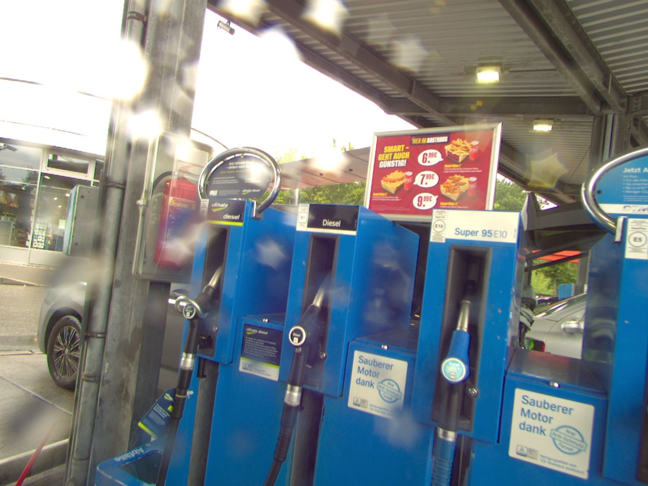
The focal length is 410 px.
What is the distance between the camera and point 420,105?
1442mm

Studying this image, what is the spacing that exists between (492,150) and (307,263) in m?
0.76

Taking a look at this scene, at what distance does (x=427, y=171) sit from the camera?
1.34 m

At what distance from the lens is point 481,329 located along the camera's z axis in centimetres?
225

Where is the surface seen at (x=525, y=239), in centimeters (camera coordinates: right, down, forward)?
(68, -1, 145)

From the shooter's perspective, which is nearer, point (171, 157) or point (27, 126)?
point (171, 157)

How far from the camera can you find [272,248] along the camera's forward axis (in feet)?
4.60

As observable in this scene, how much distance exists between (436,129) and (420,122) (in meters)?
0.07

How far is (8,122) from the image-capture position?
12.2 m

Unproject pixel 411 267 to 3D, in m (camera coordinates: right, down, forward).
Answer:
(0.33, 0.09, 1.59)

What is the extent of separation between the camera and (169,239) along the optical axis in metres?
1.74

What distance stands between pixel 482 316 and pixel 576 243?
0.57m

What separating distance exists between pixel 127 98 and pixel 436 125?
1482mm

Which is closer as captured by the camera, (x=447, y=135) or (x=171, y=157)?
(x=447, y=135)

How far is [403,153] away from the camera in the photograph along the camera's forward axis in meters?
1.30

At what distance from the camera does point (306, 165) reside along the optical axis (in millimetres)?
13814

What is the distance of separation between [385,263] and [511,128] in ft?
1.75

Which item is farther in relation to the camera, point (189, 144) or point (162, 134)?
point (189, 144)

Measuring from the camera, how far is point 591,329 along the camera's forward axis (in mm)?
1405

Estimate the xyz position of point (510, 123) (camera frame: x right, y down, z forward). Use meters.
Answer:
(0.56, -0.34, 1.29)

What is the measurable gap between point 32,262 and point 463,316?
46.6 ft

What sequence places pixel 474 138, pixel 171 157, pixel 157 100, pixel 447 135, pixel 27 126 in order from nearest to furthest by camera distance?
1. pixel 447 135
2. pixel 474 138
3. pixel 171 157
4. pixel 157 100
5. pixel 27 126

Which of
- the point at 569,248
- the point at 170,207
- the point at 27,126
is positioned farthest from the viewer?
the point at 27,126
